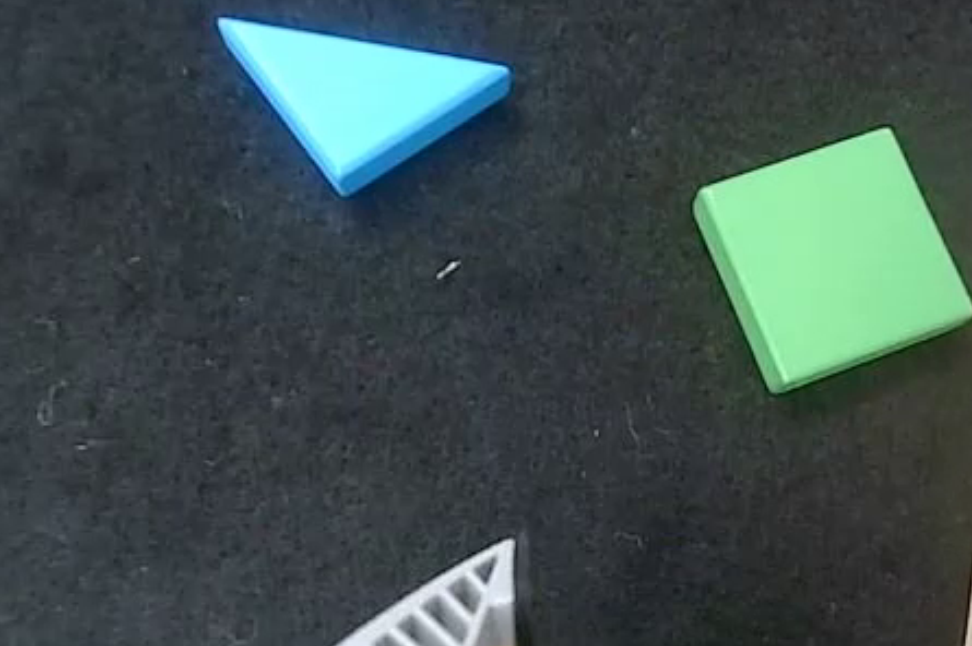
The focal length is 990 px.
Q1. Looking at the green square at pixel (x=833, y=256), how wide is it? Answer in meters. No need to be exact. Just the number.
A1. 0.04

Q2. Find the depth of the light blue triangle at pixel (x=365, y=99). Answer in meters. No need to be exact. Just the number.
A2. 0.16

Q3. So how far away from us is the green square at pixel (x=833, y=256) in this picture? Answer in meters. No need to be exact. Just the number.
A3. 0.16

